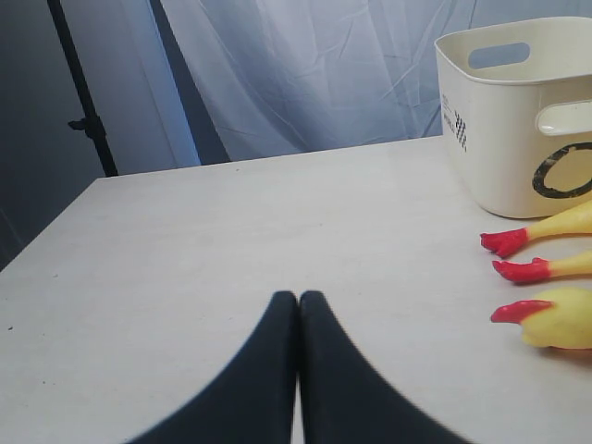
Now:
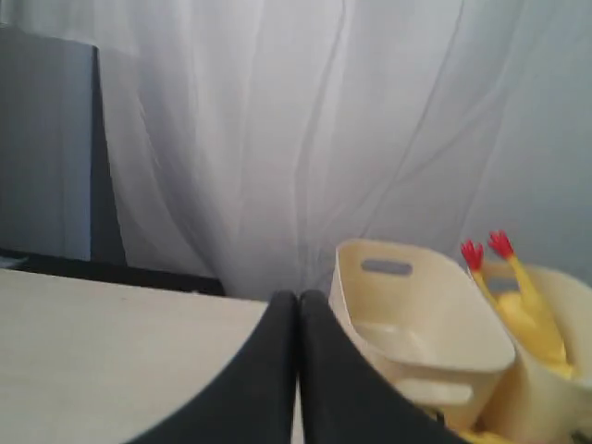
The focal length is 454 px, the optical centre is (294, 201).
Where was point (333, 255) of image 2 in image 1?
[435, 88]
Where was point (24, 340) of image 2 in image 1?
[159, 212]
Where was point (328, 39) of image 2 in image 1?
out of view
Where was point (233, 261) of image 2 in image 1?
[332, 131]
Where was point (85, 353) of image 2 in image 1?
[214, 209]
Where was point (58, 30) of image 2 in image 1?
out of view
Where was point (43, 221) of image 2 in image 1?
[156, 160]
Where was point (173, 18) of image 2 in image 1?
out of view
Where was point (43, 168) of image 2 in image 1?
[140, 108]
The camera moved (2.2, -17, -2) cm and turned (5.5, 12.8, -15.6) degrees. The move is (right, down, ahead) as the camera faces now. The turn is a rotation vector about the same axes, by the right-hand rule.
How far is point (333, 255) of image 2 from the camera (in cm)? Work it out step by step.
Same point in image 1: (435, 88)
Lens distortion: small
With the camera's turn undone = (435, 88) rotated by (-5.5, -12.8, 15.6) degrees = (347, 163)
Parallax in y = 163 - 255 = -92 px
Pixels from centre = 163 - 201 = -38 px
Depth = (focal length × move down - pixels from centre × move ahead) / parallax = (454 × (-17) - (-38) × (-2)) / (-92) = (-7718 - 76) / (-92) = -7794 / (-92) = 84.7 cm
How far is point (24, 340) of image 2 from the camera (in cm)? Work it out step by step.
Same point in image 1: (159, 212)
Lens distortion: small
With the camera's turn undone = (159, 212) rotated by (-5.5, -12.8, 15.6) degrees = (35, 203)
Parallax in y = 203 - 340 = -137 px
Pixels from centre = 203 - 201 = 2 px
Depth = (focal length × move down - pixels from centre × move ahead) / parallax = (454 × (-17) - 2 × (-2)) / (-137) = (-7718 - (-4)) / (-137) = -7714 / (-137) = 56.3 cm
